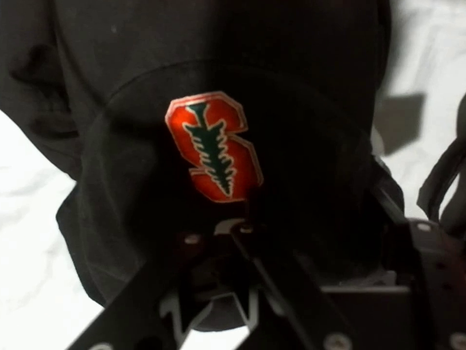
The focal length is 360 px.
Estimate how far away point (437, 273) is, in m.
0.094
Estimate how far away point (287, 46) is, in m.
0.136
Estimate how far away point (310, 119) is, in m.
0.141
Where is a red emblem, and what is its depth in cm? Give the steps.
Position in the image: (216, 146)
Edge pixels: (198, 94), (229, 203)
Apparent size = √((229 - 198)² + (203 - 94)²) = 113 px
Physical size ≈ 4.6 cm
Distance from the camera = focal length × physical size / apparent size = 360 × 4.6 / 113 = 14.7 cm
